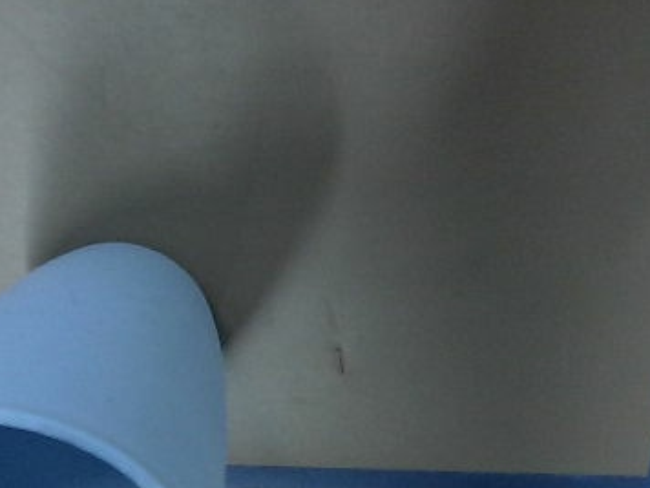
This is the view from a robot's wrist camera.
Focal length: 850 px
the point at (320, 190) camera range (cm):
21.8
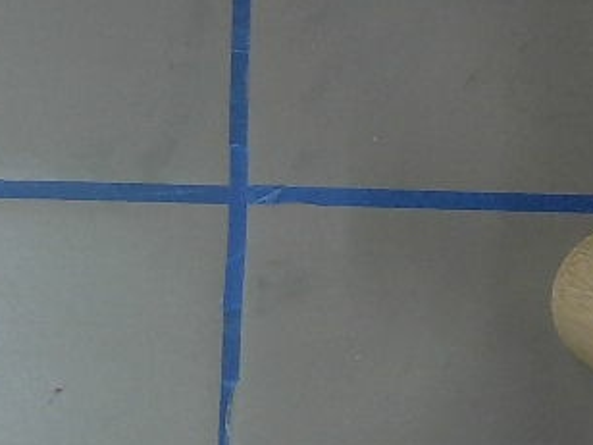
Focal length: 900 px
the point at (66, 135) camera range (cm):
47.7
